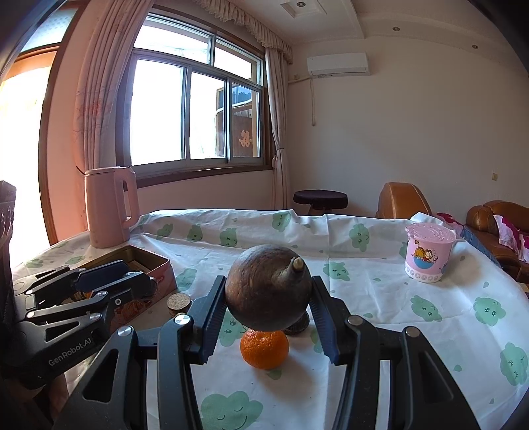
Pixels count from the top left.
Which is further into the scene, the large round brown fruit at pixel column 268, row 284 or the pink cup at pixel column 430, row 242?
I think the pink cup.

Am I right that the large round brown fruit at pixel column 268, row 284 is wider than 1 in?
Yes

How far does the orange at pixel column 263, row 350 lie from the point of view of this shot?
It's roughly 6 in from the lens.

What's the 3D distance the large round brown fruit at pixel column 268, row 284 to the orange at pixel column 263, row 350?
About 4 in, straight-line.

